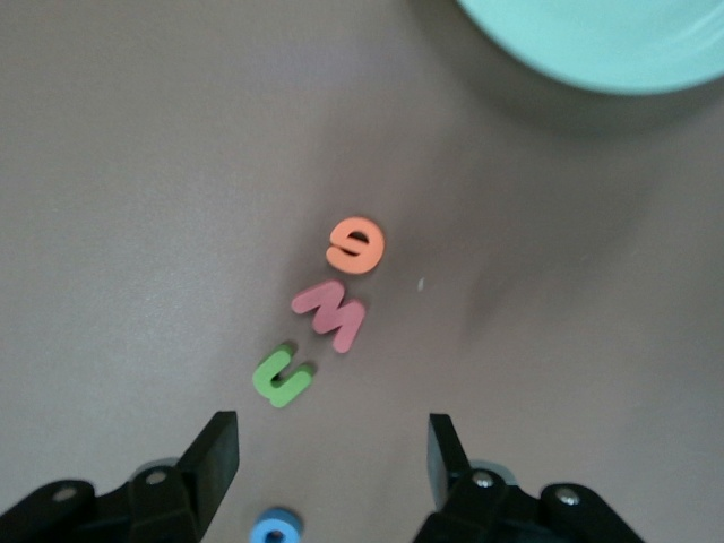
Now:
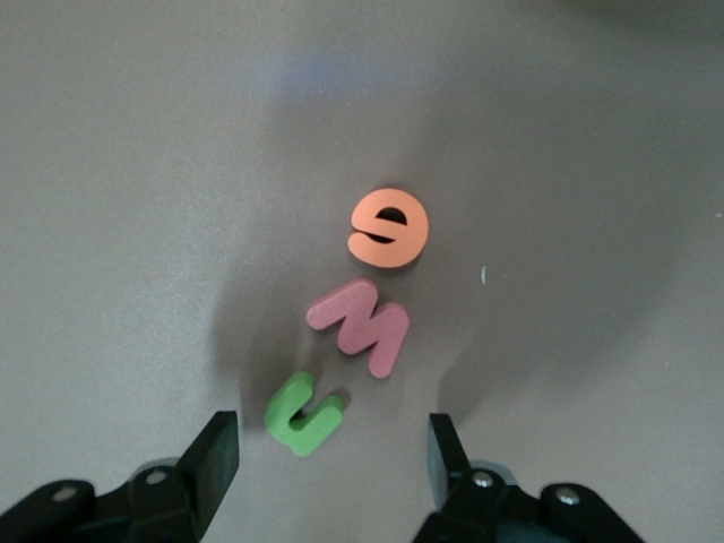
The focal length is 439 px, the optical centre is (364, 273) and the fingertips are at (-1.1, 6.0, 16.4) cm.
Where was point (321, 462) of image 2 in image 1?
[292, 413]
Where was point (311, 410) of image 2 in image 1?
[288, 374]
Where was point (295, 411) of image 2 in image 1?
[276, 373]
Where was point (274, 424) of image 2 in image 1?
[259, 382]
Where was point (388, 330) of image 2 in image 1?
[349, 318]
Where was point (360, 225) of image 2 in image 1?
[336, 241]
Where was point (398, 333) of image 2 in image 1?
[357, 320]
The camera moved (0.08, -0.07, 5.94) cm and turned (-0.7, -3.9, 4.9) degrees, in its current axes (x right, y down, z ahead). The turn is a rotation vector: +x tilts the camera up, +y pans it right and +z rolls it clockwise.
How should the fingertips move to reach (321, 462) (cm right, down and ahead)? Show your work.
In image 1: (292, 413)
Lens distortion: small
Without the rotation = (292, 413) rotated by (0.7, 3.9, -4.9) degrees = (334, 410)
Shift in y = 410 - 462 = -52 px
Pixels from centre = 410 - 273 = 137 px
Depth = (focal length × move down - pixels from centre × move ahead) / shift = (439 × (-0.07) - 137 × 5.94) / (-52) = (-30.73 - 813.78) / (-52) = -844.51 / (-52) = 16.2 cm
Right of the camera = (x - centre x) × depth / focal length = (321 - 364) × 16.2 / 439 = -1.6 cm
Down from the camera = (y - centre y) × depth / focal length = (462 - 273) × 16.2 / 439 = 7.0 cm
Offset = (right, down, depth) - fingertips = (-1.6, 7.0, 16.2) - (-1.1, 6.0, 16.4) = (-0.5, 1.0, -0.2) cm
Is that point where the fingertips would close? maybe
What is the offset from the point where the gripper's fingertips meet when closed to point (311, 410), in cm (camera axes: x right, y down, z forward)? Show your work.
In image 1: (288, 374)
Lens distortion: small
Without the rotation = (288, 374) rotated by (0.7, 3.9, -4.9) degrees = (327, 372)
Shift in y = 372 - 410 = -38 px
Pixels from centre = 372 - 273 = 99 px
Depth = (focal length × move down - pixels from centre × move ahead) / shift = (439 × (-0.07) - 99 × 5.94) / (-38) = (-30.73 - 588.06) / (-38) = -618.79 / (-38) = 16.3 cm
Right of the camera = (x - centre x) × depth / focal length = (311 - 364) × 16.3 / 439 = -2.0 cm
Down from the camera = (y - centre y) × depth / focal length = (410 - 273) × 16.3 / 439 = 5.1 cm
Offset = (right, down, depth) - fingertips = (-2.0, 5.1, 16.3) - (-1.1, 6.0, 16.4) = (-0.9, -0.9, -0.1) cm
Is that point where the fingertips would close? yes
